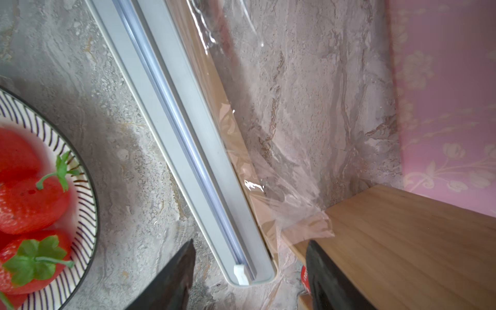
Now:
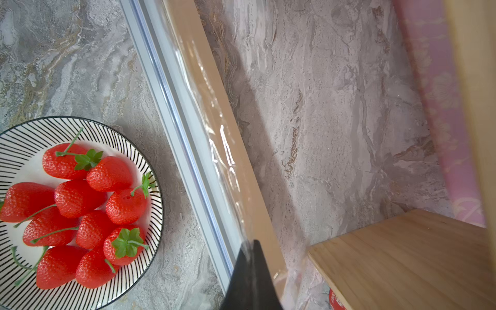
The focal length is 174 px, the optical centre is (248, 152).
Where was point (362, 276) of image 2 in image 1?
[342, 258]
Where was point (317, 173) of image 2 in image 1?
[295, 152]
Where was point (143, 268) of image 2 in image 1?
[70, 288]
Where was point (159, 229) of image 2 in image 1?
[92, 233]
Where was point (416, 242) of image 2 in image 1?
[385, 218]
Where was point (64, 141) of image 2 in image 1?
out of view
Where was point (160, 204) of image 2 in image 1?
[91, 199]
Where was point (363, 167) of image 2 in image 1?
[338, 145]
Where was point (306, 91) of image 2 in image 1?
[288, 54]
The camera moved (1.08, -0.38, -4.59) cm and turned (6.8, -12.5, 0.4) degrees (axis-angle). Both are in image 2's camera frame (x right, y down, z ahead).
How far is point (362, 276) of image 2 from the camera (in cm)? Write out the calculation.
Match in image 1: (342, 258)
Lens distortion: small, but non-square pixels can throw off triangulation
Depth by eye ~ 19.0 cm
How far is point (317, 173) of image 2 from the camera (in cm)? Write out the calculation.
Match in image 1: (295, 152)
Lens distortion: small
Corrected for the turn = (295, 152) rotated by (-6.8, 12.5, -0.4) degrees = (340, 173)
Shift in x = 340 - 317 = 23 px
Pixels from centre = 340 - 248 = 92 px
Depth = (focal length * move right - pixels from centre * move ahead) / shift = (174 * 1.08 - 92 * (-4.59)) / 23 = (187.92 - (-422.28)) / 23 = 610.2 / 23 = 26.5 cm
